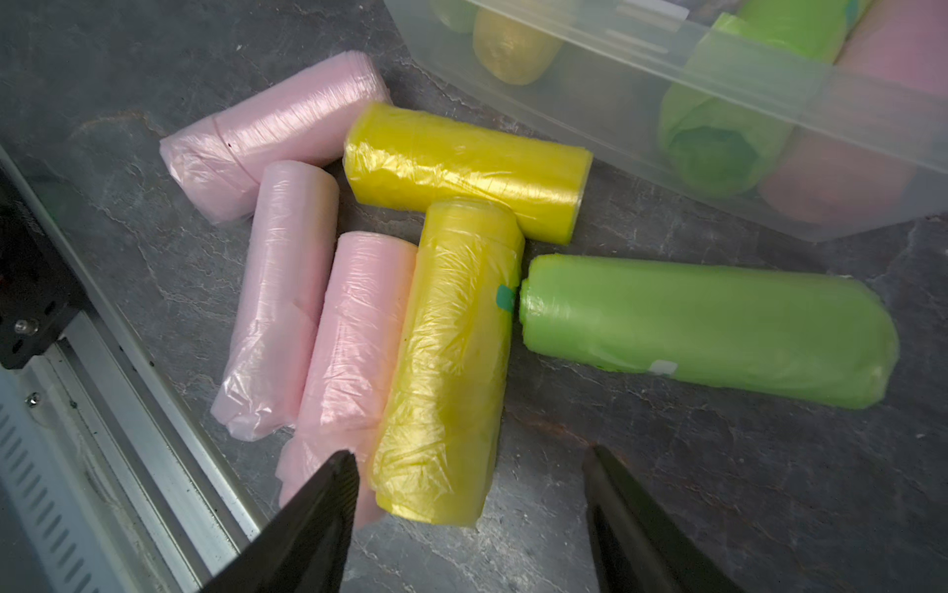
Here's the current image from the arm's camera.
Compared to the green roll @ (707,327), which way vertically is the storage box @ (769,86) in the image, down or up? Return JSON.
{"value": "up"}

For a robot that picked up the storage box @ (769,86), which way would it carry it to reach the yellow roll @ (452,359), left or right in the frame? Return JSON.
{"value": "left"}

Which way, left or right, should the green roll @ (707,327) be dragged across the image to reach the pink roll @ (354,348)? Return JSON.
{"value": "left"}

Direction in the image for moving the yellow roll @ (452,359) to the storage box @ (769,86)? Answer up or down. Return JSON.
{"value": "up"}

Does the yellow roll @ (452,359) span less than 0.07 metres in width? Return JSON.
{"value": true}

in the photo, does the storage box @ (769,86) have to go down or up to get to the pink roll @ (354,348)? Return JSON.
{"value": "down"}

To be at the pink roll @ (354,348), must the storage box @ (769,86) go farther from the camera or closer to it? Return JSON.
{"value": "farther"}

